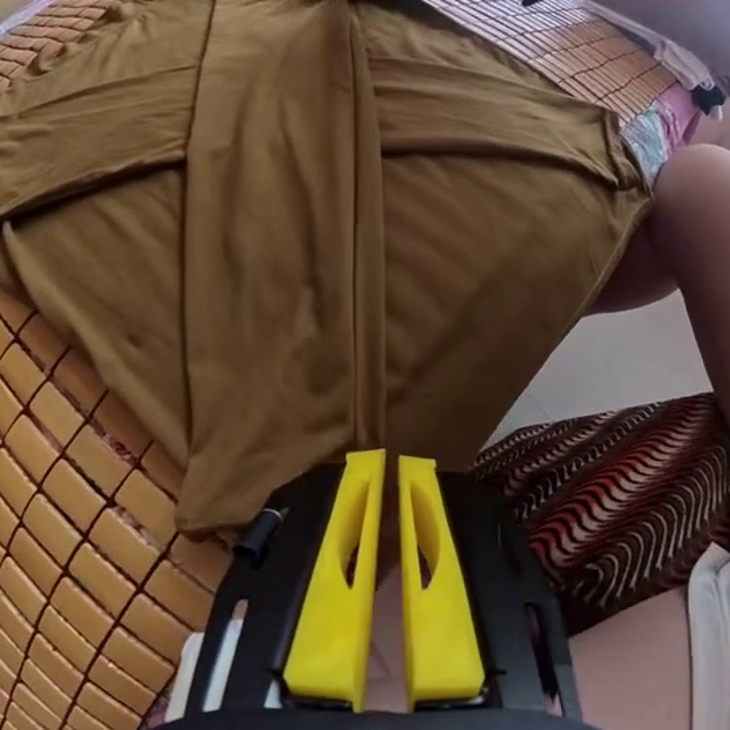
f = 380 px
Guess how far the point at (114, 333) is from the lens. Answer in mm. 181mm
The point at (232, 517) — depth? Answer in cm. 16.6cm
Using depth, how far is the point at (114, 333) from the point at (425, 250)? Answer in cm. 17.7cm
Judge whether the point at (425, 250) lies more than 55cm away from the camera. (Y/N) N
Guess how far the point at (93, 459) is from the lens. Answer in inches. 6.5in
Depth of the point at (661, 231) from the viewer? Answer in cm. 33.8cm
